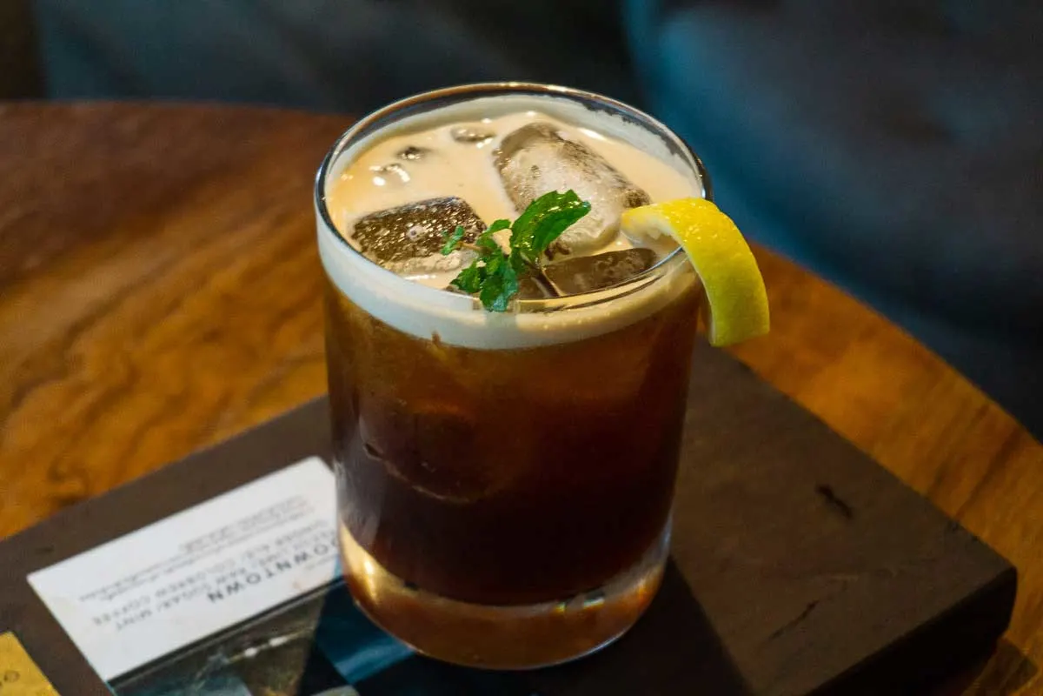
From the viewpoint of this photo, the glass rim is sixteen inches away.
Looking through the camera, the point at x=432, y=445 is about fourteen inches away.
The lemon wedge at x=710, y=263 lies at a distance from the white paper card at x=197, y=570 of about six inches.
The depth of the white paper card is sixteen inches.
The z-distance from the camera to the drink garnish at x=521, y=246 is fourteen inches.
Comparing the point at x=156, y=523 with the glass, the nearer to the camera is the glass.
